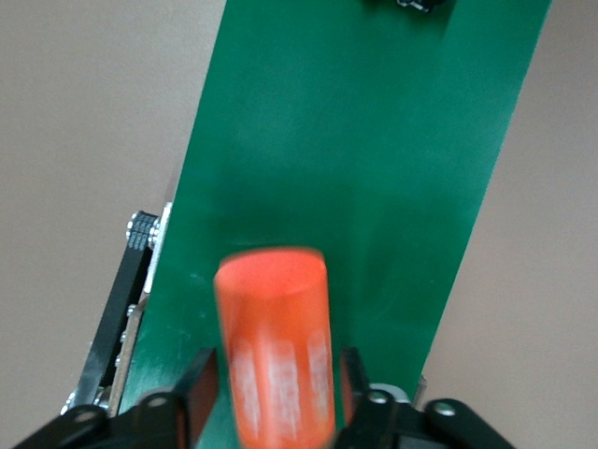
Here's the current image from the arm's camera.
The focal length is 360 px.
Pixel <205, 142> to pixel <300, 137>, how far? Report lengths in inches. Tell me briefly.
It's about 1.8 inches.
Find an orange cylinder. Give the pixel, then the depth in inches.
<273, 328>, 5.0 inches
